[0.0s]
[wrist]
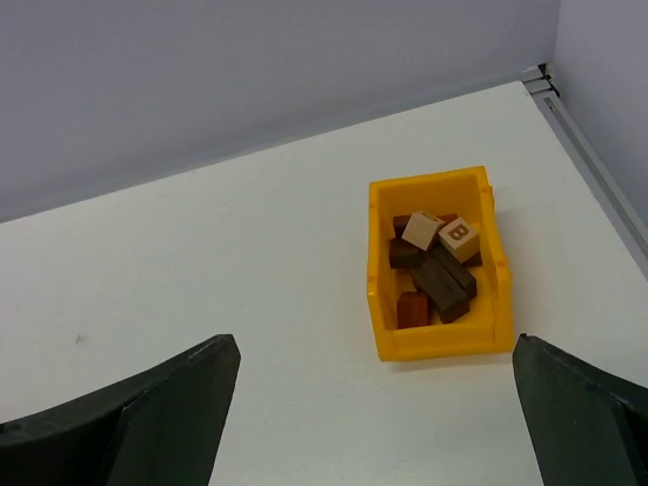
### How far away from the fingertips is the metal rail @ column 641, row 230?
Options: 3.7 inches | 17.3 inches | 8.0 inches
17.3 inches

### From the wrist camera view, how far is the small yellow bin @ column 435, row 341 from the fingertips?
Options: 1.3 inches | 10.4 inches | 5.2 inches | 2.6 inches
10.4 inches

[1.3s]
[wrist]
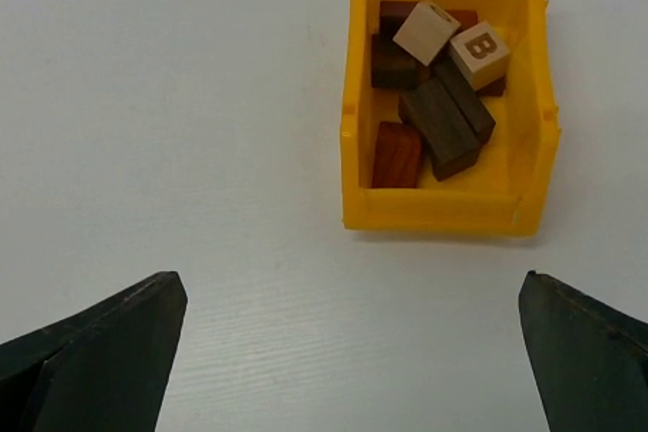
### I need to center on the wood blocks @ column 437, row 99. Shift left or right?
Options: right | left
right

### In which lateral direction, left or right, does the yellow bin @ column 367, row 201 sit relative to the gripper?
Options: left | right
right

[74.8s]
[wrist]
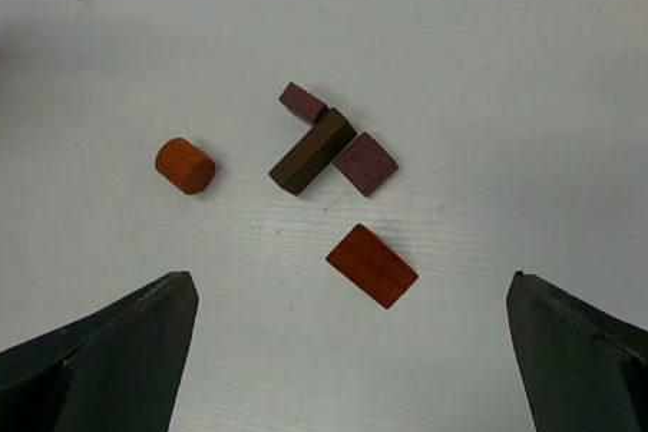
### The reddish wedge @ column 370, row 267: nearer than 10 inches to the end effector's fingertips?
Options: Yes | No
Yes

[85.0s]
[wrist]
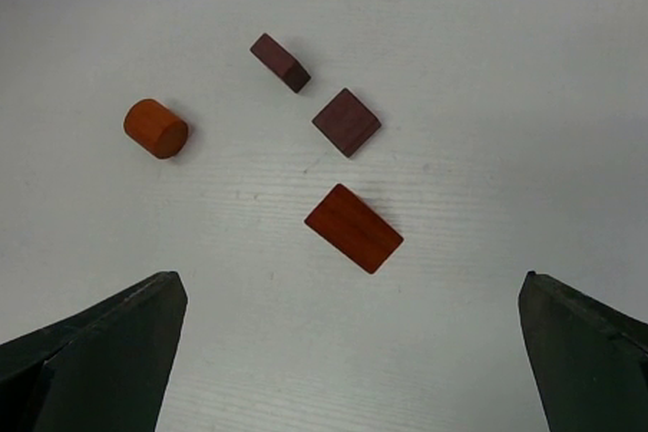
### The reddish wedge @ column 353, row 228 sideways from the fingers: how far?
Right 0.1 inches

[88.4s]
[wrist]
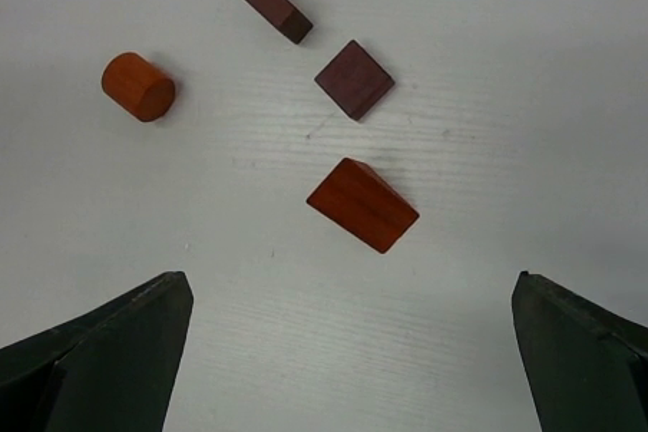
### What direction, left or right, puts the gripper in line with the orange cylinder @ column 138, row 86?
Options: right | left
left

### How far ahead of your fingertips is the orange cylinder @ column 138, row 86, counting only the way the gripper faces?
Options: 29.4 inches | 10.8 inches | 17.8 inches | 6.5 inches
6.5 inches

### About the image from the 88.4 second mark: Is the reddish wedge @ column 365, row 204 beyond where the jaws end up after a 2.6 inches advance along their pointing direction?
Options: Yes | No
Yes

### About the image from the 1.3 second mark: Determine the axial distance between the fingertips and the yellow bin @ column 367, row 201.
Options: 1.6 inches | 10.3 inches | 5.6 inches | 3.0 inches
5.6 inches

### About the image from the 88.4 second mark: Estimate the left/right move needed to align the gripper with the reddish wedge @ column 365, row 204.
Right 0.3 inches

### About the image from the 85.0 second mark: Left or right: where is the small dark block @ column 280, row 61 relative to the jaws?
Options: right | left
left

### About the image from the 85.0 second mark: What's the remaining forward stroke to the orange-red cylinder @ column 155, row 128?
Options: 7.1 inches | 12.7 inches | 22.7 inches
7.1 inches

